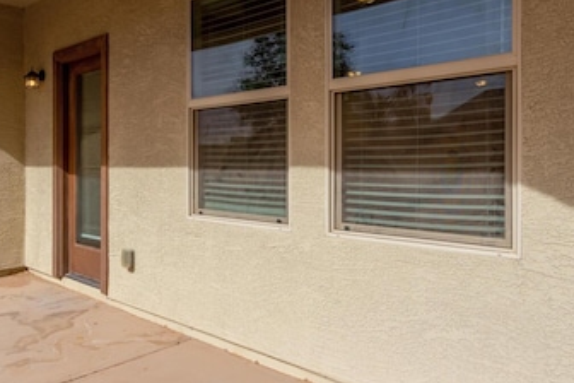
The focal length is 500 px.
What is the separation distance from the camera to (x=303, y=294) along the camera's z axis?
2.98m

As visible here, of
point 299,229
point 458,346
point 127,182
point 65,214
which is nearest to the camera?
point 458,346

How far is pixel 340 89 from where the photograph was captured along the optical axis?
280 centimetres

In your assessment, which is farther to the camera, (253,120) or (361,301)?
(253,120)

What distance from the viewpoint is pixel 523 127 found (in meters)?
2.26

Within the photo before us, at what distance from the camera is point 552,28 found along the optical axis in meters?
2.17

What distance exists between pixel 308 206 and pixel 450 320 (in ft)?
3.05

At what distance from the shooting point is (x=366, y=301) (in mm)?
2717

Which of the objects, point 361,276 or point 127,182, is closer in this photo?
point 361,276

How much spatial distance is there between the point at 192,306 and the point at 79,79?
2.67 metres

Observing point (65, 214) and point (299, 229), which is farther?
point (65, 214)

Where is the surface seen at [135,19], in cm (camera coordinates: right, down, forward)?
(-125, -142, 391)

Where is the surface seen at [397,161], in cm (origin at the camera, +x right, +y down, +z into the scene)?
(55, -16, 268)

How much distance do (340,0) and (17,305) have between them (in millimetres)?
3736

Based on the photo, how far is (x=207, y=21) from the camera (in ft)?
11.5

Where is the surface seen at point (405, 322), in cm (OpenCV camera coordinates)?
(56, 63, 259)

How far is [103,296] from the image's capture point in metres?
4.41

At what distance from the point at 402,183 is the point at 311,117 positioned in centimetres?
63

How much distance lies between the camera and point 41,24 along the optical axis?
16.3 ft

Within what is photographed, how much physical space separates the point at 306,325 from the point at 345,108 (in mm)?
1258

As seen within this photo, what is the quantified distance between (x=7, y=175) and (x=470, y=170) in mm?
4820

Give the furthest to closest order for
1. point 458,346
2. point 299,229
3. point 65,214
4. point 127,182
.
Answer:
point 65,214 → point 127,182 → point 299,229 → point 458,346

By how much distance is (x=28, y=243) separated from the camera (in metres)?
5.35
